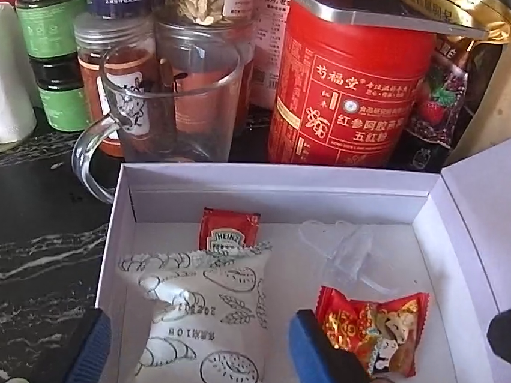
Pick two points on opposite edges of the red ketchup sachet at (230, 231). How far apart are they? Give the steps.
Actual size ≈ 4.0 cm
Opposite edges: (199, 228), (257, 235)
Size in pixels = √((257 - 199)² + (235 - 228)²) = 58 px
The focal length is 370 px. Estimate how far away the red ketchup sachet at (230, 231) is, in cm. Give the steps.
Distance = focal length · actual size / size in pixels = 370 · 4.0 / 58 = 25.5 cm
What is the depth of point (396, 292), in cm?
24.3
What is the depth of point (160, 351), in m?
0.166
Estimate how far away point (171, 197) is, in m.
0.250
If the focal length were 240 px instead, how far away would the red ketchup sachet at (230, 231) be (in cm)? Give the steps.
Distance = focal length · actual size / size in pixels = 240 · 4.0 / 58 = 16.6 cm
